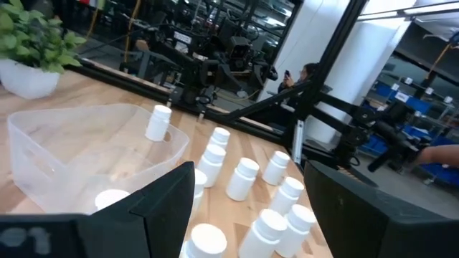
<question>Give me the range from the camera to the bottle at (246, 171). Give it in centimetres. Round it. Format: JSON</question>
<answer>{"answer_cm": 40}</answer>
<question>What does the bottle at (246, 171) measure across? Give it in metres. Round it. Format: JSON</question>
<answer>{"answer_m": 0.04}</answer>
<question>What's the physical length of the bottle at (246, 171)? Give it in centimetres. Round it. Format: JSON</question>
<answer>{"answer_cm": 8}</answer>
